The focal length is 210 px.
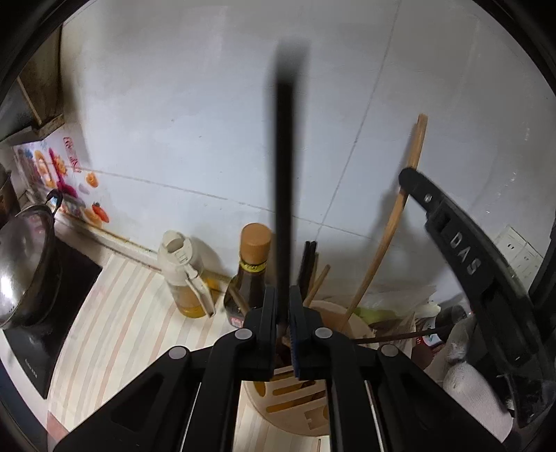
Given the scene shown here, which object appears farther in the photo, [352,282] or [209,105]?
[352,282]

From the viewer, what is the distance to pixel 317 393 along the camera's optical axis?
0.150 m

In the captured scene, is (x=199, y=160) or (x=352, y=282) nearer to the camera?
(x=199, y=160)

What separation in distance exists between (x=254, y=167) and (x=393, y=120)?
0.459 feet

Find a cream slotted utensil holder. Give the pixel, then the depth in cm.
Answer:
(295,399), 14.4 cm

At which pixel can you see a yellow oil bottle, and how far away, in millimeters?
[187, 278], 259 millimeters

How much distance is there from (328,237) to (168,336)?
1.058 ft

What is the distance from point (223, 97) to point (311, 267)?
0.164 metres

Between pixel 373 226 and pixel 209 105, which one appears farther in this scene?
pixel 373 226

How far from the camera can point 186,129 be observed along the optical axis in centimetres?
18.3

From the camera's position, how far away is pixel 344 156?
17.8 cm

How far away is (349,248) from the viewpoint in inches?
10.32

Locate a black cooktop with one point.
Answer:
(41, 347)

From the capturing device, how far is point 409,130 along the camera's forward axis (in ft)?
0.464

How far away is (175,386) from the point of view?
0.046m

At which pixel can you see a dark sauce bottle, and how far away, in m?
(250, 278), 0.242 m

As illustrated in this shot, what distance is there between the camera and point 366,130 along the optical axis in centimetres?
15.5

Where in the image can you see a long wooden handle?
(384, 240)

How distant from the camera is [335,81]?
0.428 feet

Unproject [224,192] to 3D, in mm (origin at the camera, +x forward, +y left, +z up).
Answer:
(236, 64, 51)

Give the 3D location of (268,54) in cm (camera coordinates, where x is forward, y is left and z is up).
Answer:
(12.2, 0.9, 14.4)

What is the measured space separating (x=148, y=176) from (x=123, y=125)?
0.082 meters

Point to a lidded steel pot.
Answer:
[24, 264]
